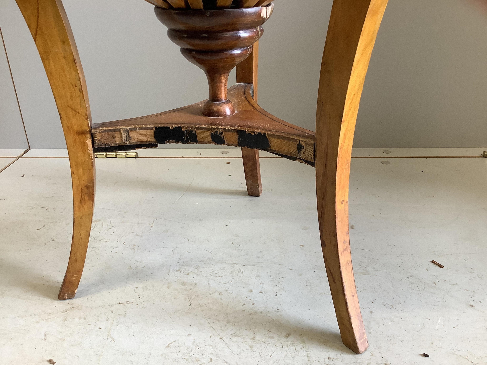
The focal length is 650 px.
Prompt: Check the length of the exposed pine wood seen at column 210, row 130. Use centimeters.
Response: Approximately 24.8 cm.

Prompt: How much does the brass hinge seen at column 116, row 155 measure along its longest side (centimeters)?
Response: Approximately 7.9 cm.

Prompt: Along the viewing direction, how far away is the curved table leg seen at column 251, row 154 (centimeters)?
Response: Approximately 96.9 cm.

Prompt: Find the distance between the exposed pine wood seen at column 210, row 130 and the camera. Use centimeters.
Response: Approximately 73.1 cm.

